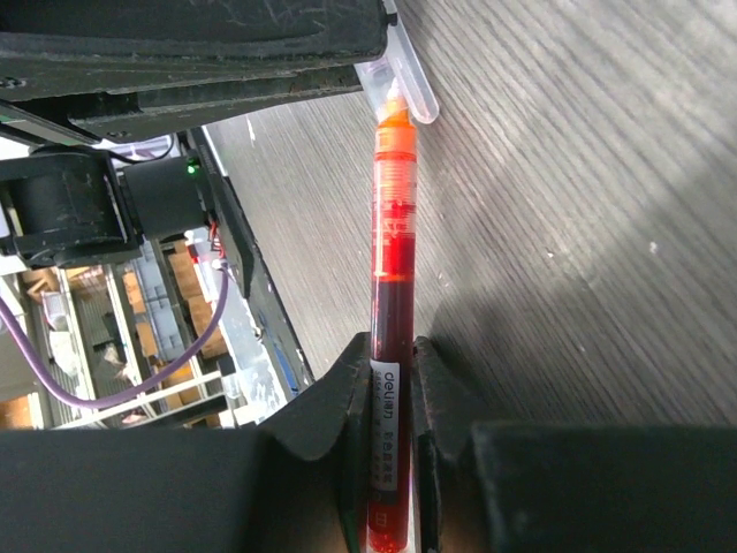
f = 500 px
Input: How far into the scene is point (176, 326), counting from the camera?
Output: about 375.2cm
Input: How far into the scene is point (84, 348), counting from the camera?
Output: about 377.4cm
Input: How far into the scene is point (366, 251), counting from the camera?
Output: about 16.9cm
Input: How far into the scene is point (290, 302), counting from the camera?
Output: about 30.8cm
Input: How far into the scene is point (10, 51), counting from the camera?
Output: about 8.6cm
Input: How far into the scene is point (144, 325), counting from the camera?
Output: about 382.8cm
